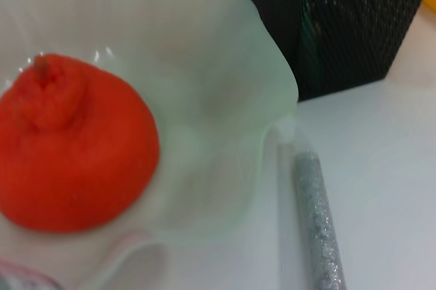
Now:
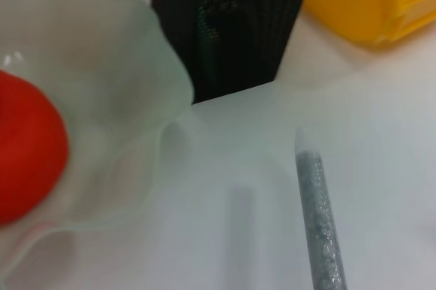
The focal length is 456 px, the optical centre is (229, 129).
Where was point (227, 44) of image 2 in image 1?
[336, 36]
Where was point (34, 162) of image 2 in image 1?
[127, 164]
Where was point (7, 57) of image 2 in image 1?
[97, 53]
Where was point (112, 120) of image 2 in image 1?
[205, 120]
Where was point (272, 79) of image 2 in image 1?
[383, 77]
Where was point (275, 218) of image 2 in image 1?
[390, 239]
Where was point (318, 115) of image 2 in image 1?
out of view
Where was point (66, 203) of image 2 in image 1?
[157, 208]
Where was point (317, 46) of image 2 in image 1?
[432, 40]
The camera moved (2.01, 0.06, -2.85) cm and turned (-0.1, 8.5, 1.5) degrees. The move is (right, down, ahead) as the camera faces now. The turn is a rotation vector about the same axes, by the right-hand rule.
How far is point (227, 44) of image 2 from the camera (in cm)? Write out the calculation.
Same point in image 1: (336, 36)
Lens distortion: small
With the camera's turn undone = (336, 36) rotated by (0.1, -8.5, -1.5) degrees = (264, 35)
Shift in x = 264 − 227 = 37 px
Pixels from centre = 264 − 229 = 35 px
Depth = (focal length × move right − pixels from centre × move ahead) / shift = (456 × 2.01 − 35 × (-2.85)) / 37 = (916.56 − (-99.75)) / 37 = 1016.31 / 37 = 27.5 cm
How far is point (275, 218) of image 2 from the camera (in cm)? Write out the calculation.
Same point in image 1: (390, 239)
Lens distortion: small
With the camera's turn undone = (390, 239) rotated by (0.1, -8.5, -1.5) degrees = (320, 231)
Shift in x = 320 − 275 = 45 px
Pixels from centre = 320 − 229 = 91 px
Depth = (focal length × move right − pixels from centre × move ahead) / shift = (456 × 2.01 − 91 × (-2.85)) / 45 = (916.56 − (-259.35)) / 45 = 1175.91 / 45 = 26.1 cm
